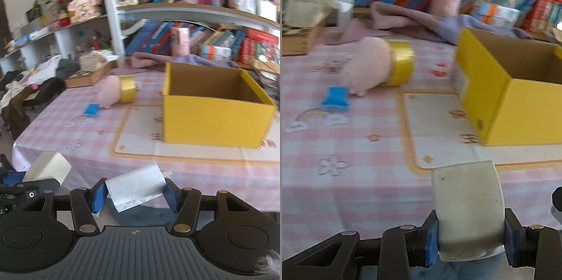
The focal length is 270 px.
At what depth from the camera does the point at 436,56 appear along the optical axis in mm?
645

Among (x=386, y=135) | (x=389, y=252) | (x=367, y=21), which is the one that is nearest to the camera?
(x=389, y=252)

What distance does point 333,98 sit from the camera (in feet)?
1.358

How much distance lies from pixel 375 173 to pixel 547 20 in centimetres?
95.1

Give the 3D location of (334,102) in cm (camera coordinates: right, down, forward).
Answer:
(-14.2, -6.0, 41.5)

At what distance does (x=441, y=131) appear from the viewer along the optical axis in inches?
16.45

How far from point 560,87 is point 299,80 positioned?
46.3 cm

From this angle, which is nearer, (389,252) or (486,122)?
(389,252)

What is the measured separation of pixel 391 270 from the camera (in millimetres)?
72

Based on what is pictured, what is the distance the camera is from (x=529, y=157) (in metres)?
0.396

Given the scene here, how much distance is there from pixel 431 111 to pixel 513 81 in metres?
0.164

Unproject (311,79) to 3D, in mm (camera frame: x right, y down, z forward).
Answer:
(-220, -118, 488)

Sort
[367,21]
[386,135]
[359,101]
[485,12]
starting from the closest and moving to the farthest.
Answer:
[386,135] → [359,101] → [367,21] → [485,12]

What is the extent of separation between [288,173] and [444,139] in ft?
0.755

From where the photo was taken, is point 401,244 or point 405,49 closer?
point 401,244

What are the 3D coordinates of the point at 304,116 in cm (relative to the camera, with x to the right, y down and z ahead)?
(-18.9, -3.8, 40.1)

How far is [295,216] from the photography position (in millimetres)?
328

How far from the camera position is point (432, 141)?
0.394 m

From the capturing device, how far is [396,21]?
67.8 cm

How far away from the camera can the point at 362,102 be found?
1.476 ft

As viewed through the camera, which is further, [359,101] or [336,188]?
[359,101]

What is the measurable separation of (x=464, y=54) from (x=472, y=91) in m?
0.082

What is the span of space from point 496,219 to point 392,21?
662 millimetres
